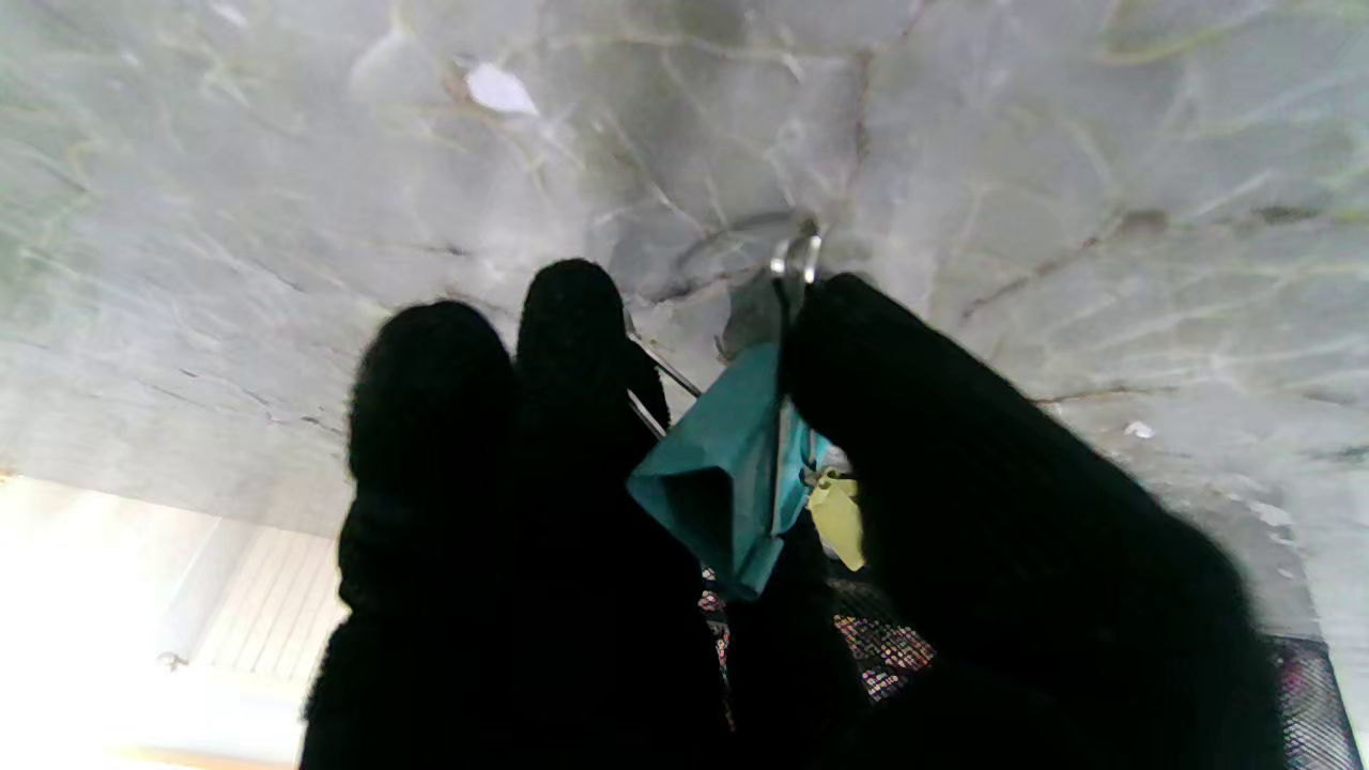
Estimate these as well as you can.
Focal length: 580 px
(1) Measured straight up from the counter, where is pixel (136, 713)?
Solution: about 14.6 cm
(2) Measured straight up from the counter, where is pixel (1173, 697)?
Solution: about 6.5 cm
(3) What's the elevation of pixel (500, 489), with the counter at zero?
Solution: about 5.0 cm
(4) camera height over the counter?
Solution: about 7.0 cm
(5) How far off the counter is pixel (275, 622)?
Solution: about 7.2 cm
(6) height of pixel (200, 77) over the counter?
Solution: about 0.0 cm
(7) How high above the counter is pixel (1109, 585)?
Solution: about 5.6 cm
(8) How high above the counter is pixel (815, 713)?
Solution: about 7.1 cm
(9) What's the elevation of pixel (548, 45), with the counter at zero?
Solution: about 0.0 cm
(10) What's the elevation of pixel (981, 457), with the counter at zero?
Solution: about 4.2 cm
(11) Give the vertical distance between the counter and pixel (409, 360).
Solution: about 3.9 cm
